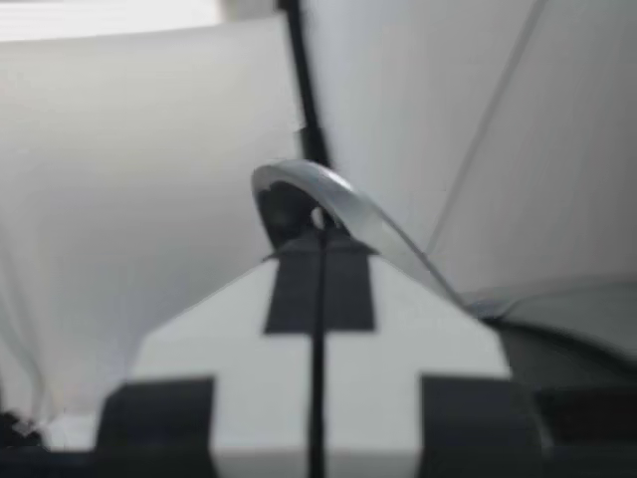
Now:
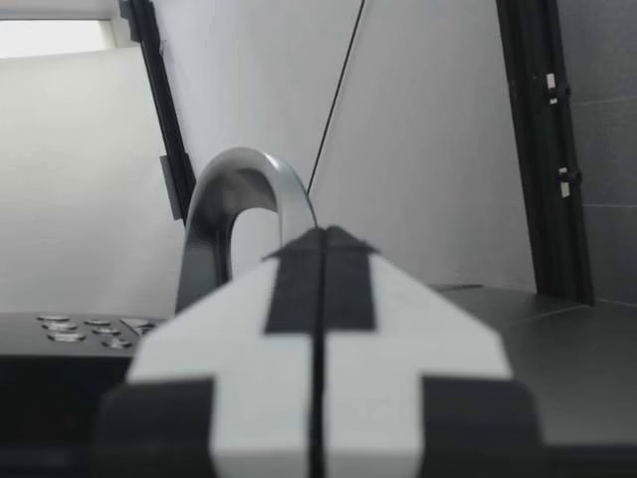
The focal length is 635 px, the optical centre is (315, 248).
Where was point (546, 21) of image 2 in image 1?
out of view
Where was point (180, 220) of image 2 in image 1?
hidden
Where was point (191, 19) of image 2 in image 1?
out of view
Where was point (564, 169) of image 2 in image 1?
out of view
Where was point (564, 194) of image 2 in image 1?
out of view
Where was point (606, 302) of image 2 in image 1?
out of view
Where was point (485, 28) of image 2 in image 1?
out of view
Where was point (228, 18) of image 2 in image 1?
out of view
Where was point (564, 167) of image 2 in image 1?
out of view
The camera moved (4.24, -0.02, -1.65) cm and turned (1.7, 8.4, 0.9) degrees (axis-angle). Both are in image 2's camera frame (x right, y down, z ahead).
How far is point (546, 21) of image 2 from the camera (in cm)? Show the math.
Same point in image 1: out of view, so can't triangulate
Estimated depth ≈ 28.6 cm
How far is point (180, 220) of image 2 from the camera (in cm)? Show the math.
Same point in image 1: hidden, so can't triangulate
Estimated depth ≈ 79.3 cm
